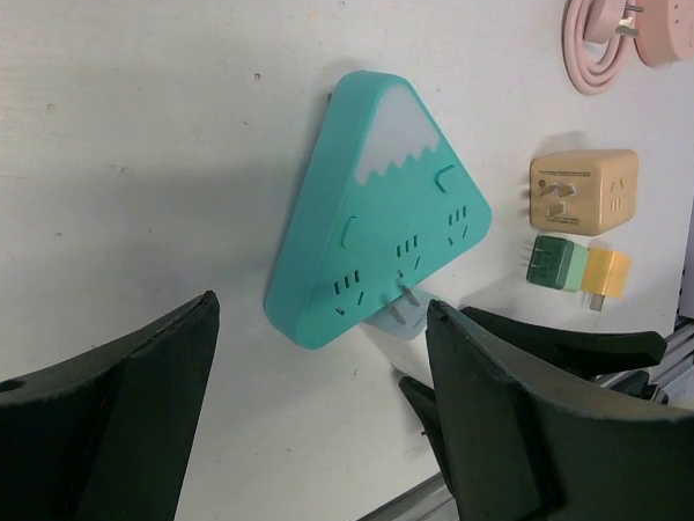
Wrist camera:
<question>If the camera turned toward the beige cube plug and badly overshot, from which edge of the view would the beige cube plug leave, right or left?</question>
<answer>Left.</answer>
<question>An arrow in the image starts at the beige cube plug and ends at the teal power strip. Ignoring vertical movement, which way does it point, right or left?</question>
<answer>Left.</answer>
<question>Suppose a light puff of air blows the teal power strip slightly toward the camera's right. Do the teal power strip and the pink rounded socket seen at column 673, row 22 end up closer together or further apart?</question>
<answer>Closer together.</answer>
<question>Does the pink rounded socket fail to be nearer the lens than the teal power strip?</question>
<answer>Yes.</answer>
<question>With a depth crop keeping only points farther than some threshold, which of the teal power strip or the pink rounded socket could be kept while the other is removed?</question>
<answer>The pink rounded socket.</answer>
